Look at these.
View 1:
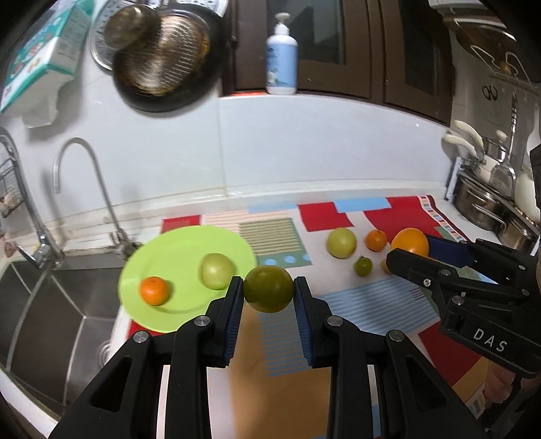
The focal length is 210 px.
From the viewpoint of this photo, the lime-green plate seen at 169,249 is thirty-four centimetres away.
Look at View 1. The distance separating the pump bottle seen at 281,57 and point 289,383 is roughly fifty centimetres.
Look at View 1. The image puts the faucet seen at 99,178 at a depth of twenty-six centimetres.
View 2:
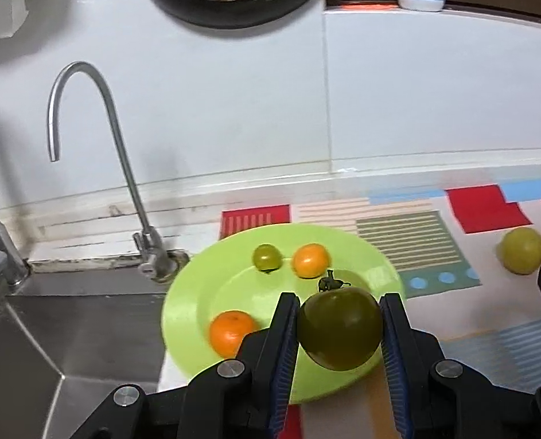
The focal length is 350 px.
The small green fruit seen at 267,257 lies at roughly thirty-five centimetres from the camera.
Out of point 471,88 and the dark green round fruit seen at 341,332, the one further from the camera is point 471,88.
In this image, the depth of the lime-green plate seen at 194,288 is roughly thirty-four centimetres.
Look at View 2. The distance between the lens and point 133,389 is eight centimetres.
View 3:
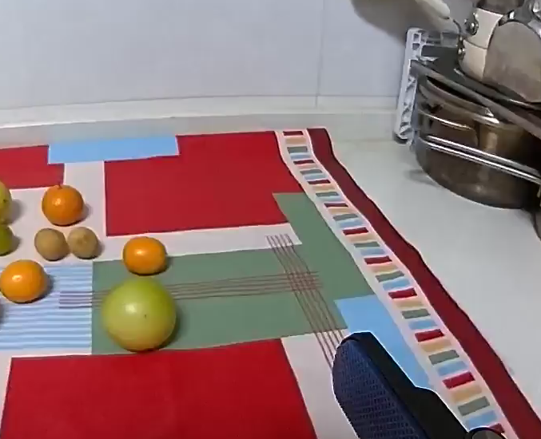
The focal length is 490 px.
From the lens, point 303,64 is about sixty-three centimetres away.
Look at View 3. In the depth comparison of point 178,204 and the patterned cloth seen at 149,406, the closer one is the patterned cloth seen at 149,406.
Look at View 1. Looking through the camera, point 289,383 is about seventeen centimetres away.
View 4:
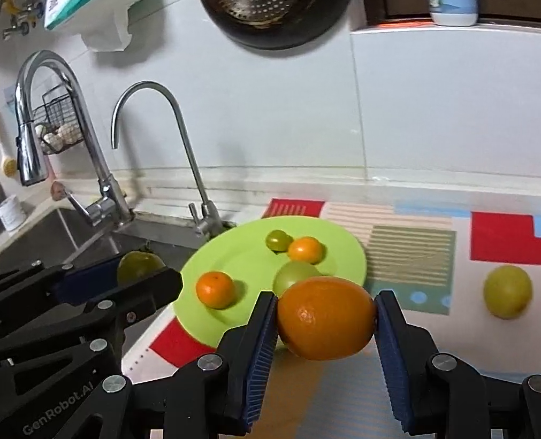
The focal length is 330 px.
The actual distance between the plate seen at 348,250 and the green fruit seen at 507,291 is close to eighteen centimetres.
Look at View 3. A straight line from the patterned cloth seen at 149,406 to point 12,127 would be forty-two centimetres long.
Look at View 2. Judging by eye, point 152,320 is thirty-six centimetres from the camera.
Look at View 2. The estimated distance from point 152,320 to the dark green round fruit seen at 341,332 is thirty-one centimetres.
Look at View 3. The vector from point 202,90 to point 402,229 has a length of thirty centimetres.
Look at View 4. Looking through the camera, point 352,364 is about twenty-six centimetres away.
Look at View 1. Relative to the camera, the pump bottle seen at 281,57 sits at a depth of twenty-nine centimetres.
